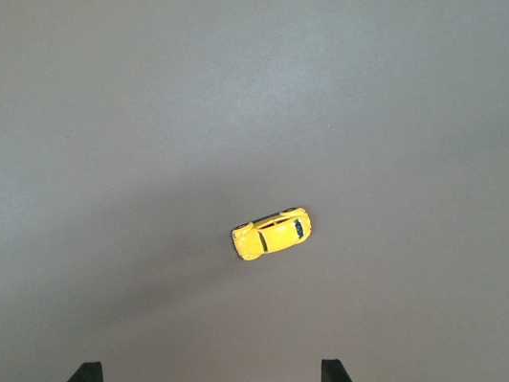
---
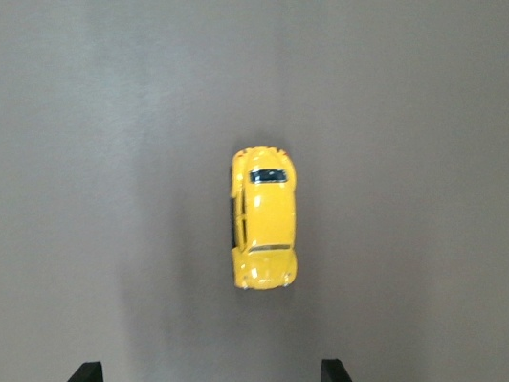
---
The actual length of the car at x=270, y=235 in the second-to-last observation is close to 10.7 cm.
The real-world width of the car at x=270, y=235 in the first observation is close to 4.8 cm.
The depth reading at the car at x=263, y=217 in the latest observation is 26.2 cm.
